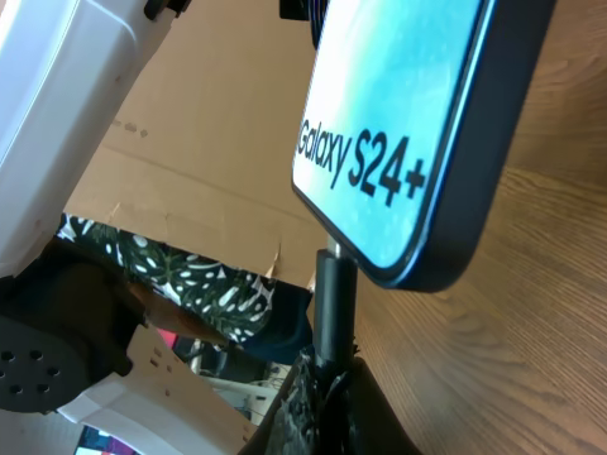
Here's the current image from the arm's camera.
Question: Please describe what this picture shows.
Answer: The picture shows a close, tilted view of a phone labelled "Galaxy S24+" with a black cable plugged into its lower edge, above a wood-grained surface, with white and black robotic equipment and a cardboard-coloured surface nearby.

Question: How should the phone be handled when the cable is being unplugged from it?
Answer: Hold the phone steady by its edges and pull the connector straight out.

Question: How much length does the object seen at x=334, y=301 have?
Answer: Roughly 0.9 inches at its longest.

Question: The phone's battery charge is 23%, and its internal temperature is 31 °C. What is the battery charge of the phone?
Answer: 23%.

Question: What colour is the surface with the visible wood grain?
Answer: Brown.

